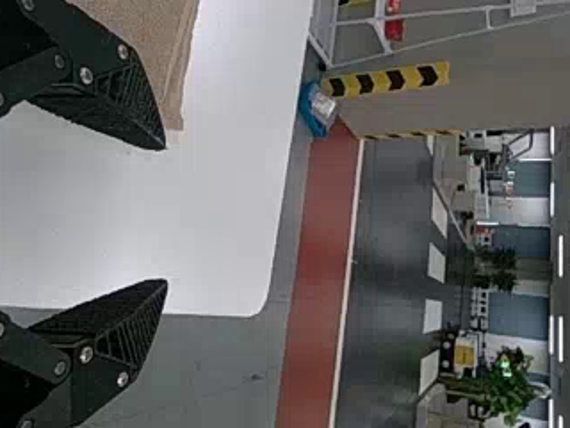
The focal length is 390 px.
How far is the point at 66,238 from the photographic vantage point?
0.994ft

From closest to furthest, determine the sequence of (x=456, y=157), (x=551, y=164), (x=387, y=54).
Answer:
(x=387, y=54) < (x=456, y=157) < (x=551, y=164)

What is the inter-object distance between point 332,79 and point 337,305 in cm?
165.4

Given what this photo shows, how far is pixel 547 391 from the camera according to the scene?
998.5cm

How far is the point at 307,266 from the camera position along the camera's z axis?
2489 millimetres

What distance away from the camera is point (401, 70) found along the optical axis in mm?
2254

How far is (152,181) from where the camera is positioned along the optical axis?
37.1 centimetres

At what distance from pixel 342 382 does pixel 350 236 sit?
3.912 ft

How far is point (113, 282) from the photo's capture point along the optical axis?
33.8 cm

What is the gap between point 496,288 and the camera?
1357.5 centimetres

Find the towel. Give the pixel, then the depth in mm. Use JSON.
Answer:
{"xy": [150, 36], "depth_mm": 341}

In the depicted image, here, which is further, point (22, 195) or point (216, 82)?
point (216, 82)

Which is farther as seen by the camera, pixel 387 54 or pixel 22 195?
pixel 387 54

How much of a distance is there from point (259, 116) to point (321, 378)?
2592mm

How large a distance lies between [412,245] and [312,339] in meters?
3.177

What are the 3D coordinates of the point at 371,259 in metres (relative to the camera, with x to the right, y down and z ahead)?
(0.832, 0.434, 3.673)

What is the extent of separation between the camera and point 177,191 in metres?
0.398

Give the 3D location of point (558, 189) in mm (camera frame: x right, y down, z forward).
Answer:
(8520, -753, 11492)
